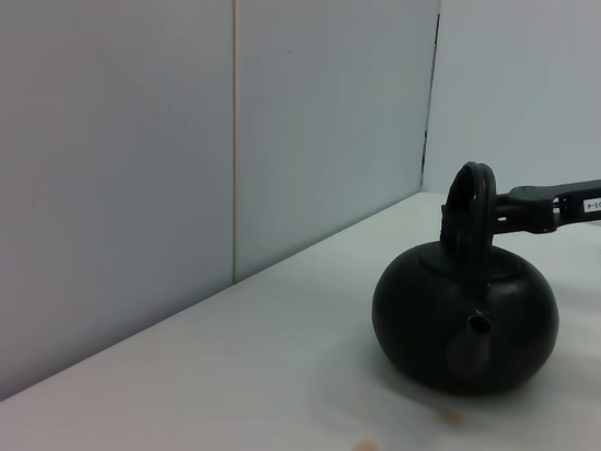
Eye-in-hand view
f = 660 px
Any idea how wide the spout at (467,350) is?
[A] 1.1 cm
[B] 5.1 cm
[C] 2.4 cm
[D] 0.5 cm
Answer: C
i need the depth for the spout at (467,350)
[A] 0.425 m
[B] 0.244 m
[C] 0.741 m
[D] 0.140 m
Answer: A
